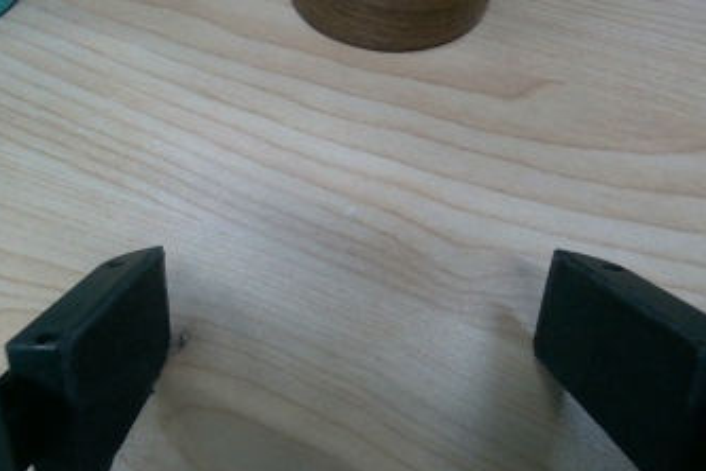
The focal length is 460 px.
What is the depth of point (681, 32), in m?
0.147
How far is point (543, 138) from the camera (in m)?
0.127
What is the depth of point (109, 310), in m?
0.068
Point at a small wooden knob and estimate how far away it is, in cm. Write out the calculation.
Location: (384, 26)
Edge pixels: (312, 25), (473, 25)
Size in pixels = 473 - 312 = 161 px
Real size ≈ 5.1 cm
Distance from the camera = focal length × real size / size in pixels = 460 × 5.1 / 161 = 14.6 cm
